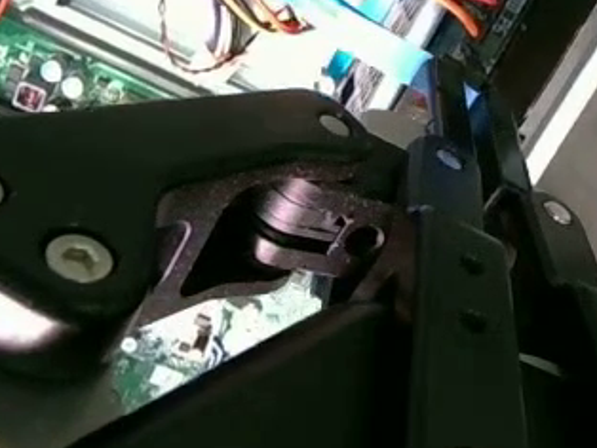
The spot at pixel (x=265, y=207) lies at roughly 0.112 m from the camera.
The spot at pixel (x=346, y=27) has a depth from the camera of 0.163 m.
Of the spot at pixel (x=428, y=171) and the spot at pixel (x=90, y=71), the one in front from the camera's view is the spot at pixel (x=428, y=171).
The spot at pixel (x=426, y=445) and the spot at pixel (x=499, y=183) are 0.070 m apart.
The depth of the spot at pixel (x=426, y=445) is 0.066 m.
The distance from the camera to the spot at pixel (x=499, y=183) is 0.127 m.
